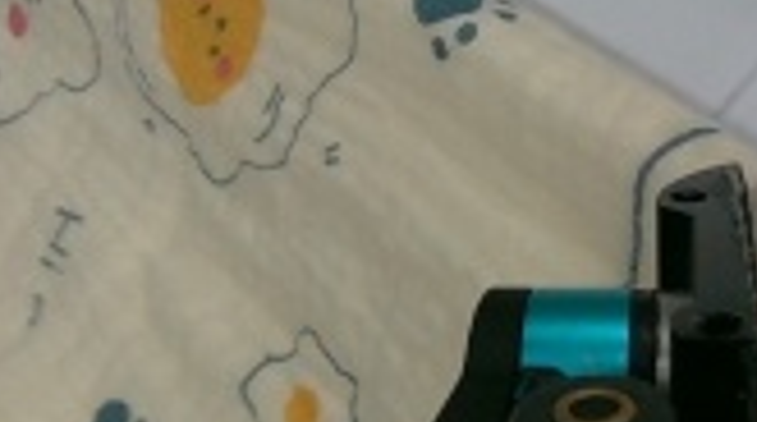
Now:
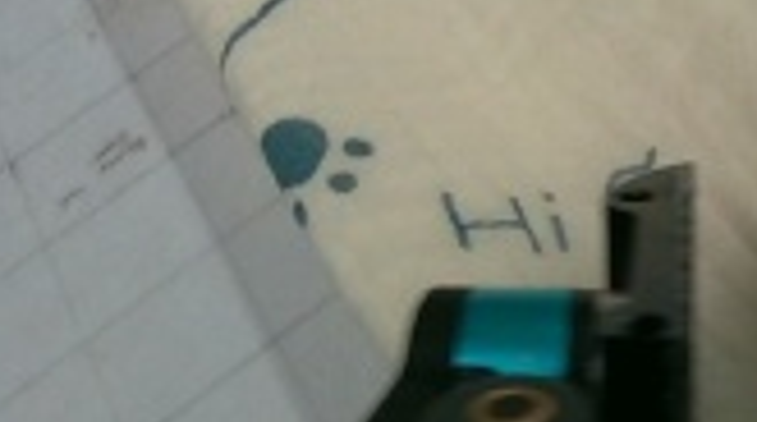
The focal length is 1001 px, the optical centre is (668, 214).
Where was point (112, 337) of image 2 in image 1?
out of view
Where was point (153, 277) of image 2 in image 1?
out of view
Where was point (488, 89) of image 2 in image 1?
out of view
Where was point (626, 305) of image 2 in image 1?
on the gripper
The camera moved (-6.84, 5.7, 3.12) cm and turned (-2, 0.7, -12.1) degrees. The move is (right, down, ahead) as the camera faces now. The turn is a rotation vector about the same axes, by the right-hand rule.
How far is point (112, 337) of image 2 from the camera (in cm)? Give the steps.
In image 1: out of view, so can't triangulate
Estimated depth ≈ 13.8 cm
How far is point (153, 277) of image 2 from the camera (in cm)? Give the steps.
In image 1: out of view, so can't triangulate
Estimated depth ≈ 14.1 cm
